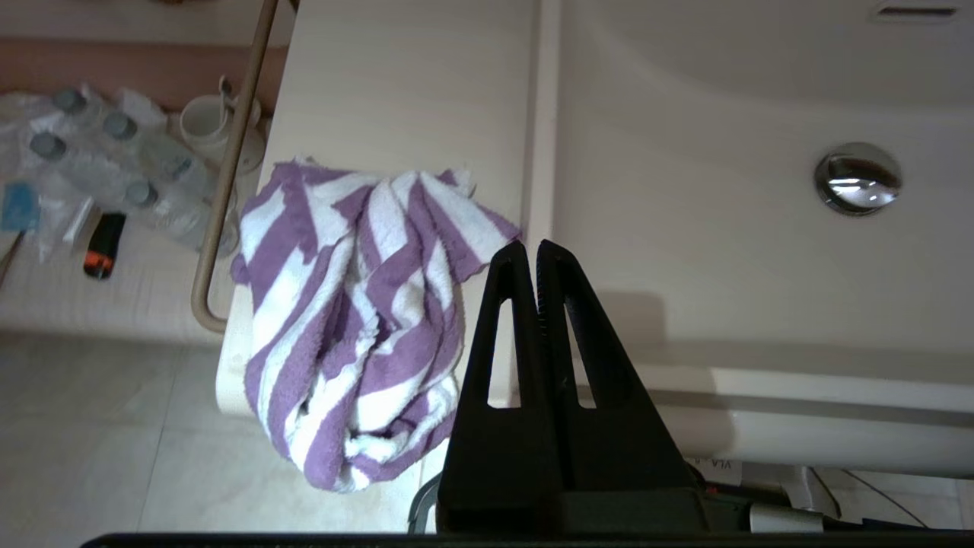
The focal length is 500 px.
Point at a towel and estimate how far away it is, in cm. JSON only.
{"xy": [358, 319], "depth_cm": 36.0}
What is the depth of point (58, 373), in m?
1.22
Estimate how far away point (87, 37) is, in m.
0.71
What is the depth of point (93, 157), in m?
0.65
